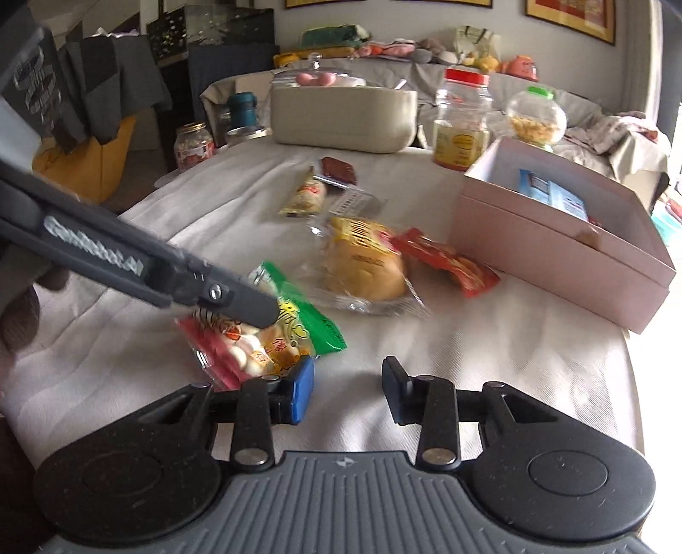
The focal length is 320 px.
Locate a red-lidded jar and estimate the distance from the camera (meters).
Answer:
[463, 124], 0.380 meters

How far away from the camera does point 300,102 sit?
0.437 meters

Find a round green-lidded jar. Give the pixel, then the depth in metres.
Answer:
[537, 119], 0.323 metres

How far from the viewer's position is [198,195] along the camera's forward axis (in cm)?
35.5

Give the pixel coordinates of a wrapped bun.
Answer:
(362, 264)

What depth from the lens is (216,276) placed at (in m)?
0.120

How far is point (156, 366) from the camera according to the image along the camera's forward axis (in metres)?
0.168

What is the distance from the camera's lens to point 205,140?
79.2cm

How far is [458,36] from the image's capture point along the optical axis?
58.64 inches

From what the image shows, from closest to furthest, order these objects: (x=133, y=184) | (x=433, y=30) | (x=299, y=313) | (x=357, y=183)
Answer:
(x=299, y=313) < (x=357, y=183) < (x=433, y=30) < (x=133, y=184)

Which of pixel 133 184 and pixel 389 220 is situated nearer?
pixel 389 220

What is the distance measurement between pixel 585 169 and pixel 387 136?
0.928ft

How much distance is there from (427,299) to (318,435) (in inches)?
4.67

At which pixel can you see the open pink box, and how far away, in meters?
[554,243], 0.199 meters

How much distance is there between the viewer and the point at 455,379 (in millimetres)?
164

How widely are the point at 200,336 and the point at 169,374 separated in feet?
0.164

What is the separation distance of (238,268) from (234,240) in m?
0.043

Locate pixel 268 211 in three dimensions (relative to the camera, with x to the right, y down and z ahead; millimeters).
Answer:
(-81, -80, 316)

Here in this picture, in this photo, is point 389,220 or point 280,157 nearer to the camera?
point 389,220

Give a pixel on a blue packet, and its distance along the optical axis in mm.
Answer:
(550, 194), 272 mm

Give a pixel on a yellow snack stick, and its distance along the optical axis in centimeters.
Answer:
[305, 198], 30.2 centimeters

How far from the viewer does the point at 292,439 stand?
0.456ft

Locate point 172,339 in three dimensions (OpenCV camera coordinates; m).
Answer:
(-0.115, 0.034, 0.185)
